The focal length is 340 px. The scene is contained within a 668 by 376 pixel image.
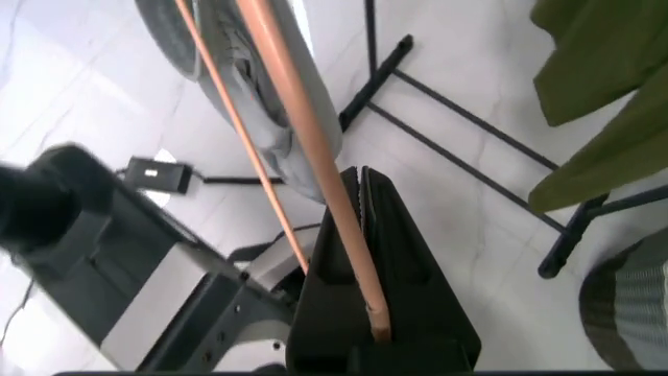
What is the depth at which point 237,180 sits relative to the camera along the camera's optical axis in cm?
109.7

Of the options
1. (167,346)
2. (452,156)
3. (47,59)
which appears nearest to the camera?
(167,346)

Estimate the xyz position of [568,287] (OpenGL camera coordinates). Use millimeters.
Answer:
(649, -270, -907)

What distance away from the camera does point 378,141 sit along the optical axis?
108.5 cm

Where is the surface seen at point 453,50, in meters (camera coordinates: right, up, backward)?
(0.413, 0.467, -1.128)

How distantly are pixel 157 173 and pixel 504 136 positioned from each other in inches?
43.48

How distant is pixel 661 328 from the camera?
1.967 ft

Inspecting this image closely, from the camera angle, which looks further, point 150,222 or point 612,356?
point 612,356

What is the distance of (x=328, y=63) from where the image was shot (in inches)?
46.41

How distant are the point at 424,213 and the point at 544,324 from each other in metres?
0.432

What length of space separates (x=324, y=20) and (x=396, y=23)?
26.1 cm

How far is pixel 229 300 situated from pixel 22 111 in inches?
56.20

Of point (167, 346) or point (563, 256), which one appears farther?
point (563, 256)

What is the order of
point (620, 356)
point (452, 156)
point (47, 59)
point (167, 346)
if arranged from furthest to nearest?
point (47, 59) → point (452, 156) → point (620, 356) → point (167, 346)

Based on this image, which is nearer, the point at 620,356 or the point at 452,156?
the point at 620,356

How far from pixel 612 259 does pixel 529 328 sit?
27.2 centimetres

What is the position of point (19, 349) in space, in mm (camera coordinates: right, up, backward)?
(-1018, -524, -1083)

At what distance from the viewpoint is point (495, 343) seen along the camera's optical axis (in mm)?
905

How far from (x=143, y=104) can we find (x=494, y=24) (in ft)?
4.132

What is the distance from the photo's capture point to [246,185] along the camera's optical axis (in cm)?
109.9

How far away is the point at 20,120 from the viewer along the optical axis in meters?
1.234

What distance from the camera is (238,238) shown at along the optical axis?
41.78 inches

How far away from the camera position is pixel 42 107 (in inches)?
48.74
